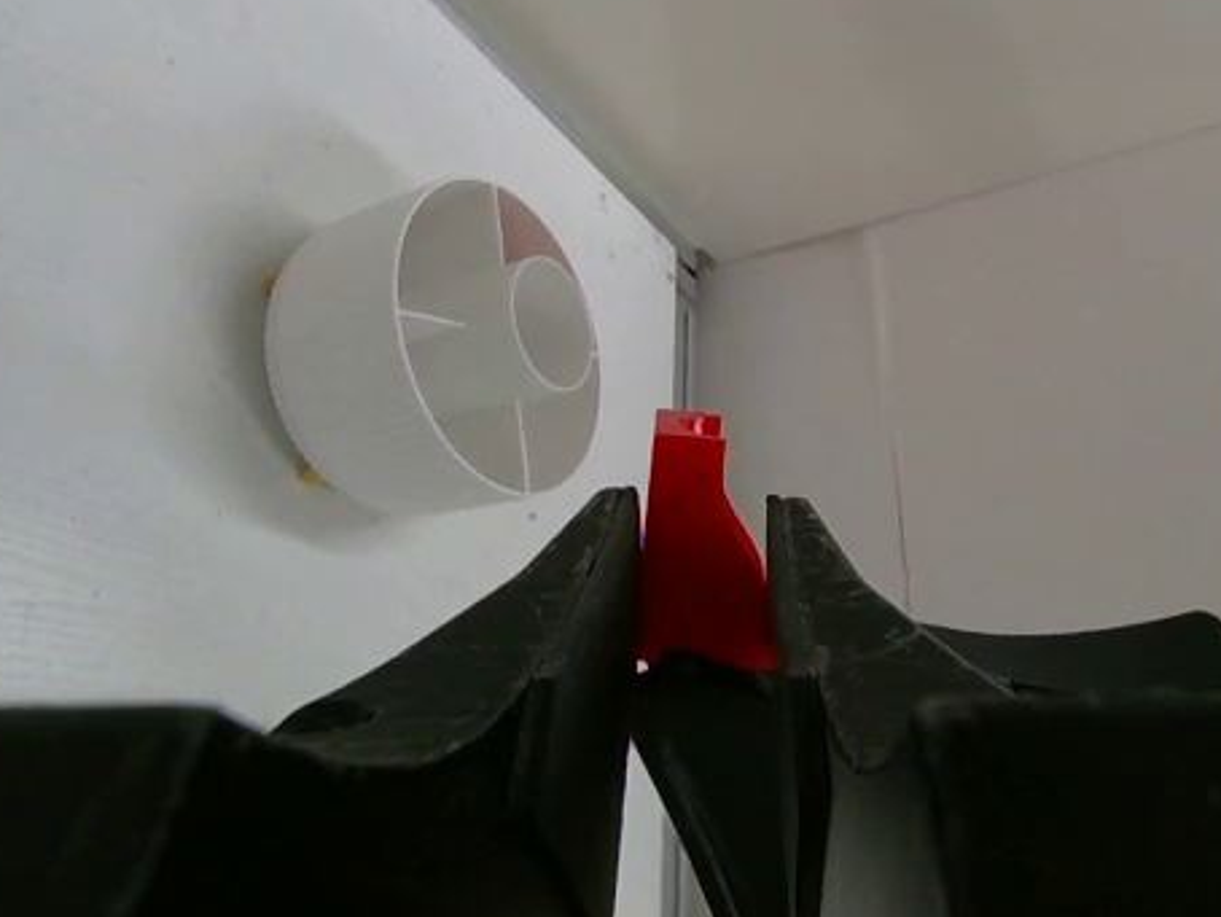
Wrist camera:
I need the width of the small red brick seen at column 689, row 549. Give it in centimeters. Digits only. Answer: 1.5
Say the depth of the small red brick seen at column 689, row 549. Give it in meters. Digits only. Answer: 0.145
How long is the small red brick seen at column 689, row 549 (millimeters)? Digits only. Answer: 33
